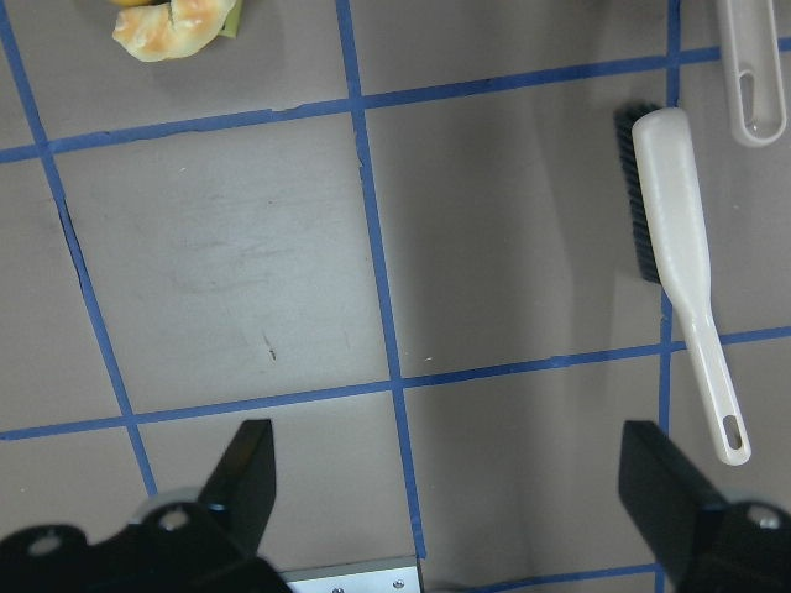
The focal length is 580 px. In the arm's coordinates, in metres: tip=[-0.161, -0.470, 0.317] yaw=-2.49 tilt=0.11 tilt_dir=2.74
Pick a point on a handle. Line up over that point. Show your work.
Handle: at (714, 386)
Where the gripper would land: (406, 223)
Offset right in the picture: about 0.229 m
Offset up in the picture: about -0.117 m
Picture right, in the arm's axes = (cos(yaw), sin(yaw)) = (cos(-2.49), sin(-2.49)) = (-0.795, -0.606)
Picture up, in the arm's axes = (-sin(yaw), cos(yaw)) = (0.606, -0.795)
Move = offset right * picture right + offset up * picture up = 0.229 * (-0.795, -0.606) + (-0.117) * (0.606, -0.795) = (-0.253, -0.046) m
Goal = tip + move = (-0.161, -0.470) + (-0.253, -0.046) = (-0.414, -0.516) m
Distance to move = sqrt((-0.253)^2 + (-0.046)^2) = 0.257 m
Lined up before the move (within 0.02 m)? 0.257 >= 0.02, so no
